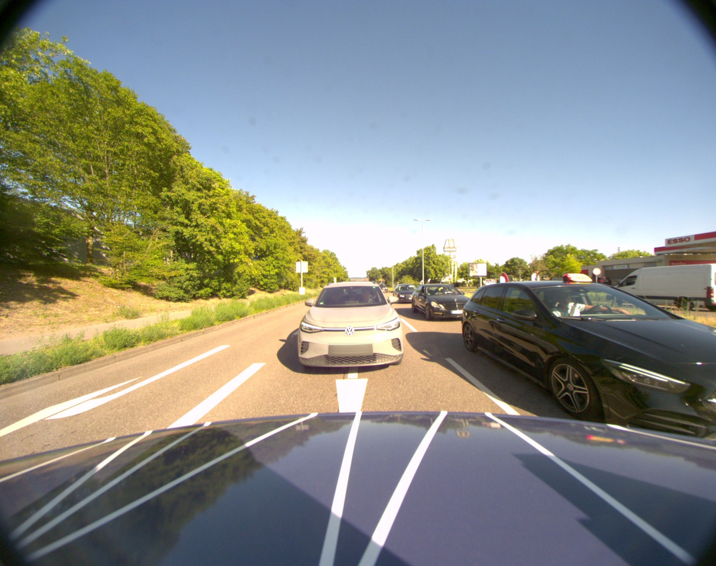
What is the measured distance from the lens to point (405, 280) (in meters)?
39.9

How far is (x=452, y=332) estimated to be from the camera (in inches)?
330

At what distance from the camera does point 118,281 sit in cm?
1309

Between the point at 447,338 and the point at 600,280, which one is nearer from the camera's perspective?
the point at 447,338

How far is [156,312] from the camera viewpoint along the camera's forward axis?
12.3 m

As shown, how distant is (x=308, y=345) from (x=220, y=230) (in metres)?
13.7

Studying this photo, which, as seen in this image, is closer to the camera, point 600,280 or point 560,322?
point 560,322

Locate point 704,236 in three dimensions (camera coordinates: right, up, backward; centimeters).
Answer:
(3479, 500, -2534)

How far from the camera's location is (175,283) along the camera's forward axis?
14579mm

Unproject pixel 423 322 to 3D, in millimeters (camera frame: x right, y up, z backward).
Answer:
(2636, -1523, -10350)

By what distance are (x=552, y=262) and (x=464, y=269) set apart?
21.4 metres

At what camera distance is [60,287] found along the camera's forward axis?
433 inches

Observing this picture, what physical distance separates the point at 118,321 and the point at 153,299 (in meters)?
4.35

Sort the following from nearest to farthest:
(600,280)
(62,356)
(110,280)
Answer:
(62,356), (110,280), (600,280)

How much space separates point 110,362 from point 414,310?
11.0m

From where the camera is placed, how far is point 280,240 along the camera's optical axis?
28.3 meters

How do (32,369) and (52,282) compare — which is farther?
(52,282)

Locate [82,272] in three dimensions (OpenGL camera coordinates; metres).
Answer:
(-14.87, 0.70, -13.50)

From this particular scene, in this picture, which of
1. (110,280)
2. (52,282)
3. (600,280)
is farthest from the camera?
(600,280)

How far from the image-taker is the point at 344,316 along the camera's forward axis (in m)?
4.92

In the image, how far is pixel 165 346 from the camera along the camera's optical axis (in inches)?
277

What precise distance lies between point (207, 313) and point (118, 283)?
605 cm

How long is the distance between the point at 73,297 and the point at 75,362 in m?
8.92
